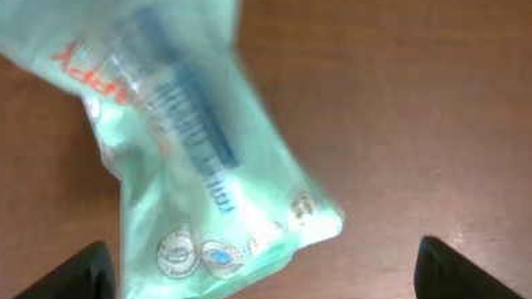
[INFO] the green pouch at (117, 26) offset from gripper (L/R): Left 41 mm
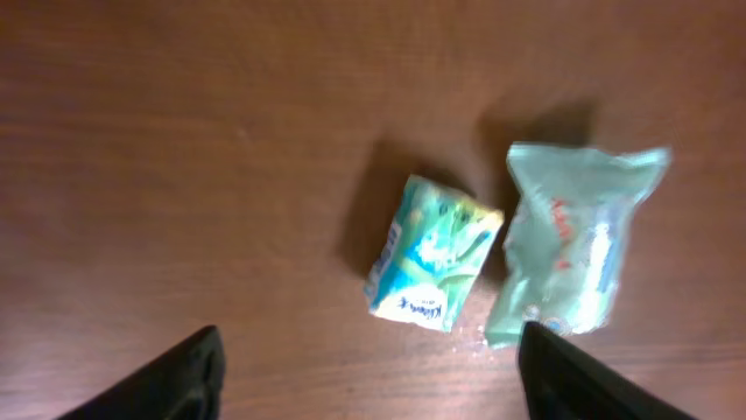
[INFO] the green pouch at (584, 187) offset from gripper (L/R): Right 103 mm
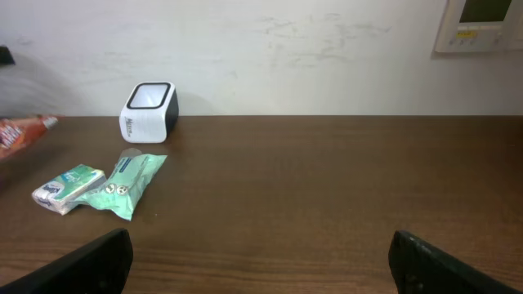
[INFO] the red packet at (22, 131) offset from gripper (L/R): Left 330 mm
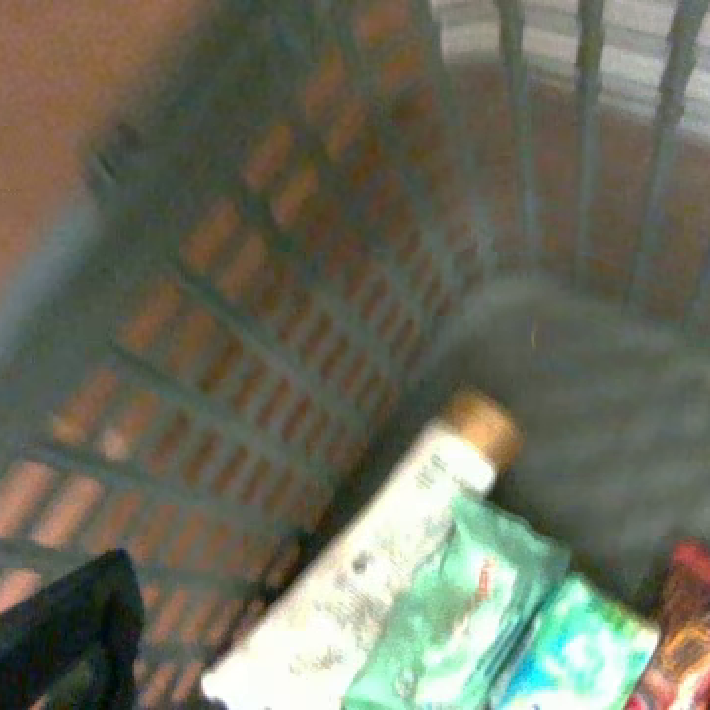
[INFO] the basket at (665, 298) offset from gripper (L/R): Right 130 mm
